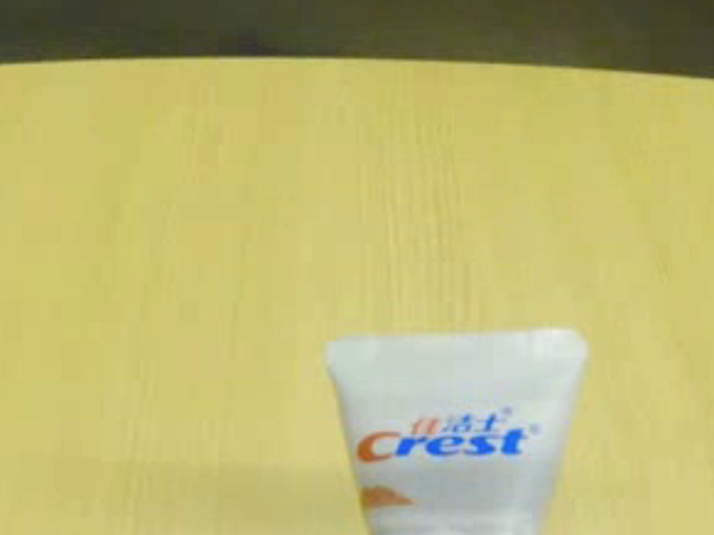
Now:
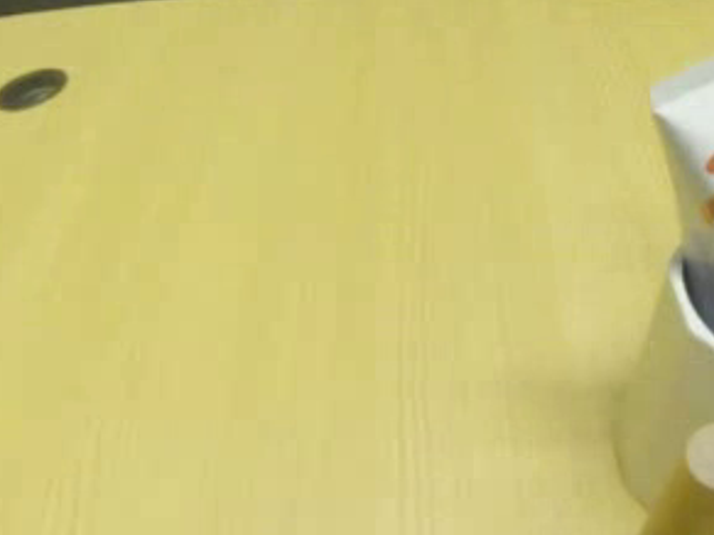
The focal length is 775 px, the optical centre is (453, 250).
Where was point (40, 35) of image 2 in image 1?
out of view
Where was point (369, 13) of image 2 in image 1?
[135, 100]
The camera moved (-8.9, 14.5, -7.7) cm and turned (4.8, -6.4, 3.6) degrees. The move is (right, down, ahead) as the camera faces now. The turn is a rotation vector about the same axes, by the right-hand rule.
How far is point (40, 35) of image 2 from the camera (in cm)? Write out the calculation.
In image 1: out of view, so can't triangulate
Depth by eye ≈ 55.7 cm
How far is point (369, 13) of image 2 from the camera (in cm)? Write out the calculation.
In image 1: (135, 100)
Lens distortion: too large to triangulate
Depth by eye ≈ 55.6 cm
